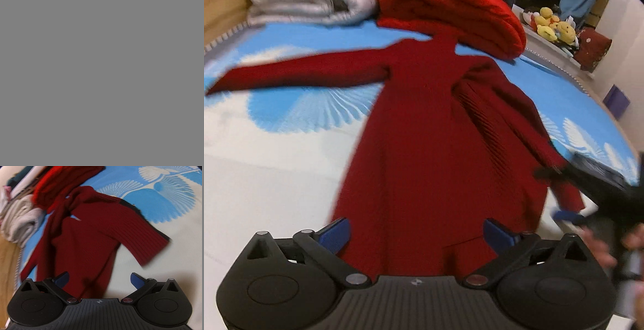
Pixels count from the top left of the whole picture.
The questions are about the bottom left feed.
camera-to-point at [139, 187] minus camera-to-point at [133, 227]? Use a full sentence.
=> Along the optical axis, the point at [139, 187] lies beyond the point at [133, 227] by 2.3 inches.
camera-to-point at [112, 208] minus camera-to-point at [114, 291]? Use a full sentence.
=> Along the optical axis, the point at [112, 208] lies beyond the point at [114, 291] by 2.5 inches.
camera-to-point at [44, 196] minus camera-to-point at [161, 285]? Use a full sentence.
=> Along the optical axis, the point at [44, 196] lies beyond the point at [161, 285] by 17.1 inches.
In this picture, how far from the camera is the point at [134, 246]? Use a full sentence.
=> The point at [134, 246] sits 6.6 inches from the camera.
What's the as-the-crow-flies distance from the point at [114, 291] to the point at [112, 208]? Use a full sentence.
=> The point at [114, 291] and the point at [112, 208] sit about 7.8 inches from each other.
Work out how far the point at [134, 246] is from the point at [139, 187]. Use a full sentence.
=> The distance separating the point at [134, 246] and the point at [139, 187] is roughly 8.6 inches.
